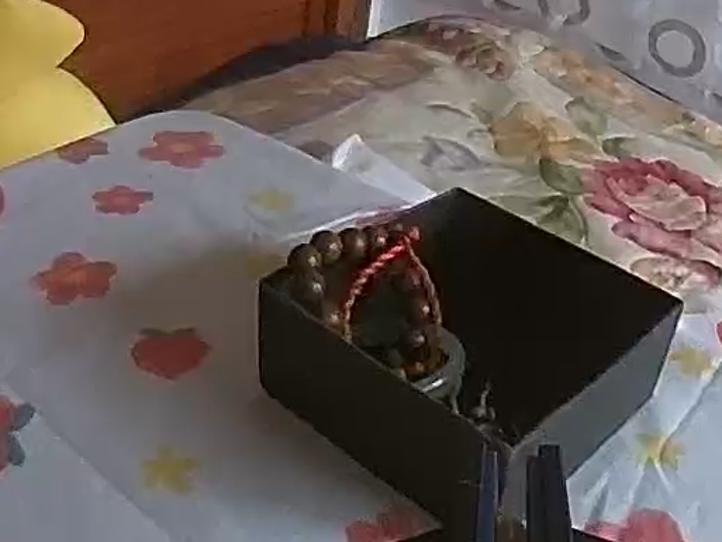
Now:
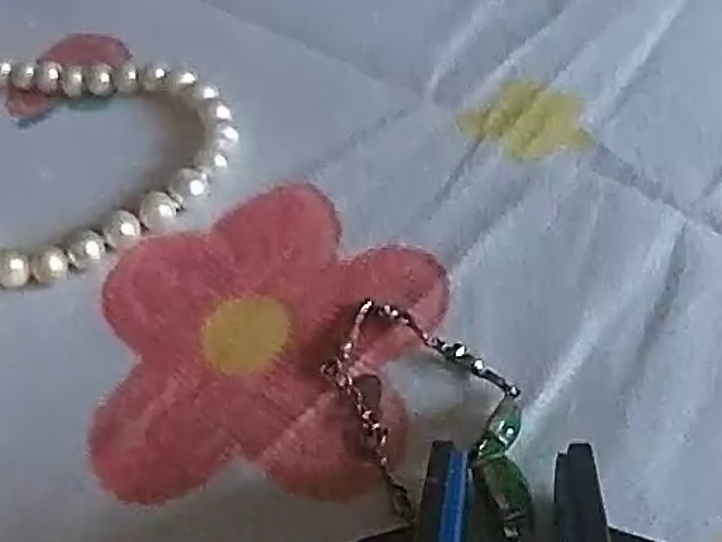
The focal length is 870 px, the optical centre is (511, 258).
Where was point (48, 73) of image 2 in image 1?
out of view
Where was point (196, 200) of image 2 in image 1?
out of view
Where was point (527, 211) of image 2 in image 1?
out of view
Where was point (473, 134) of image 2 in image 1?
out of view
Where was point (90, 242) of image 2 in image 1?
out of view
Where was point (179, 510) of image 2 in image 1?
out of view
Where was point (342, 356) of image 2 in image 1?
out of view
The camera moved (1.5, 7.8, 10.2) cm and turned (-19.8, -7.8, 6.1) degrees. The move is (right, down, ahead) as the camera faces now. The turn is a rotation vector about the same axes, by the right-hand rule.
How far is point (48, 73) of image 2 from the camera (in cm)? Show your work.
Same point in image 1: out of view, so can't triangulate
Depth: about 19.0 cm
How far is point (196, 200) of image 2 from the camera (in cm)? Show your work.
Same point in image 1: out of view, so can't triangulate
Depth: about 16.9 cm
